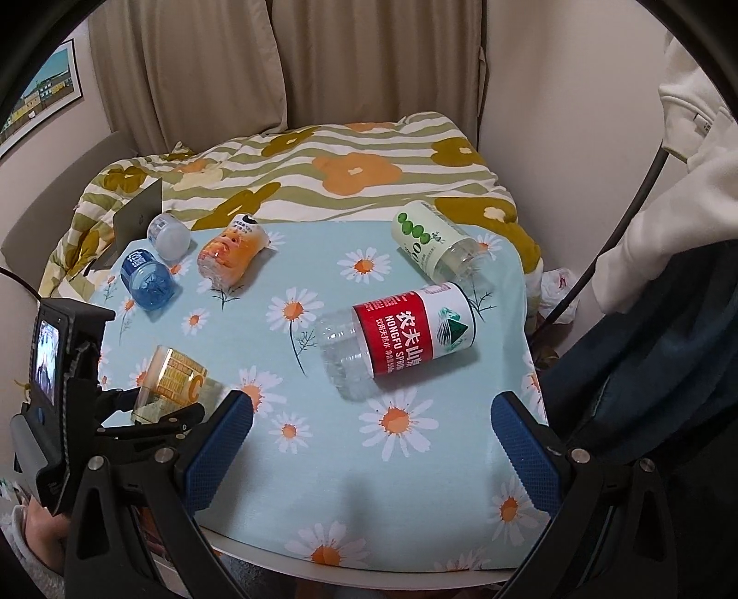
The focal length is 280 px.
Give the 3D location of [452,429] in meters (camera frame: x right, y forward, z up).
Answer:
(0.069, 0.216, -0.096)

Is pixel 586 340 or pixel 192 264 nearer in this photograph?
pixel 586 340

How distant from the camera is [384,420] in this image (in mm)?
225

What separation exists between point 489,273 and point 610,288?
16.0 centimetres

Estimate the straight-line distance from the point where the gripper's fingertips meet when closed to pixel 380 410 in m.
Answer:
0.111

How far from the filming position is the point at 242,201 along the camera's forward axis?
786mm

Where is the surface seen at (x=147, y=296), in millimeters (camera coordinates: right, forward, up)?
(-289, 283, 22)

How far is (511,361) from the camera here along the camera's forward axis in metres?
0.229

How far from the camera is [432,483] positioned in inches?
7.48

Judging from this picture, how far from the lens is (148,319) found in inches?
11.87

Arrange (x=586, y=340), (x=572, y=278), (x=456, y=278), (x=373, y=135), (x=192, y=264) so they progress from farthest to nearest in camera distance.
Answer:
(x=373, y=135)
(x=572, y=278)
(x=192, y=264)
(x=456, y=278)
(x=586, y=340)

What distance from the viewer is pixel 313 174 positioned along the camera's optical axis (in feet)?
2.605

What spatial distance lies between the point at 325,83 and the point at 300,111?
0.208m

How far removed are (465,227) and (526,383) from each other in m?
0.255

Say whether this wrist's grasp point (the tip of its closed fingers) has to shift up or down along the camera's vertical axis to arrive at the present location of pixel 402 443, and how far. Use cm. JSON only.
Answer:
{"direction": "down", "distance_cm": 6.8}

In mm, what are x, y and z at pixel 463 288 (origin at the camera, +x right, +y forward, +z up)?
(97, 283, 27)

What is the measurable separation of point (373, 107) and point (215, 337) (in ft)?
4.818

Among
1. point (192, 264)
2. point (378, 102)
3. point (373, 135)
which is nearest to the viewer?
point (192, 264)

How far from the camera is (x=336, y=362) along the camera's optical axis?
0.807 feet

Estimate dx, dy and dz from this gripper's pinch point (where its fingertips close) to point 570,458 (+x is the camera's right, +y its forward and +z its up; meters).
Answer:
(0.061, -0.067, -0.008)

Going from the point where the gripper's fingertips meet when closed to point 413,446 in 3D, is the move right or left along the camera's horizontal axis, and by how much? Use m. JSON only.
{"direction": "right", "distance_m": 0.034}

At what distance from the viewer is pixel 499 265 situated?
0.304 meters

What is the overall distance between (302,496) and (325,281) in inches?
8.87

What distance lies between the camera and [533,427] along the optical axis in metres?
0.080

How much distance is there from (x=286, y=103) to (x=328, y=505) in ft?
4.938

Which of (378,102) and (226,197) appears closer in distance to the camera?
(226,197)

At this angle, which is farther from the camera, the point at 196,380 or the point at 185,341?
the point at 185,341
